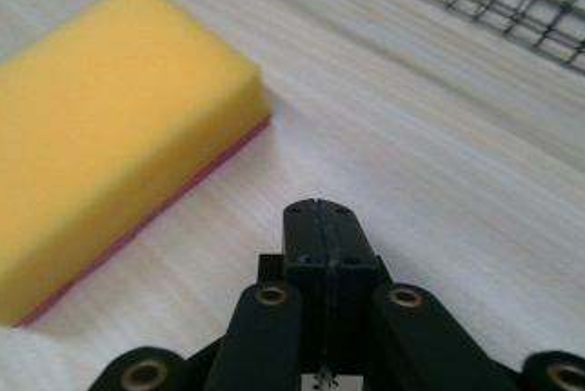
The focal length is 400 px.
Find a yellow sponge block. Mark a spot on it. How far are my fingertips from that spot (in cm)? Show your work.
Where the fingertips would meet: pixel (306, 232), depth: about 11.2 cm
Yellow sponge block: pixel (42, 160), depth: about 11.7 cm
Ahead = object depth - fingertip depth = 11.7 - 11.2 = 0.5 cm
Right of the fingertips: about -7.8 cm
Down from the fingertips: about -2.1 cm
Straight-line distance = sqrt(ahead^2 + right^2 + down^2) = sqrt(0.5^2 + (-7.8)^2 + (-2.1)^2) = 8.1 cm
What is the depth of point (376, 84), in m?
0.153
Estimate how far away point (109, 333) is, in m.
0.124
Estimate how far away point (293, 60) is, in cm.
16.1
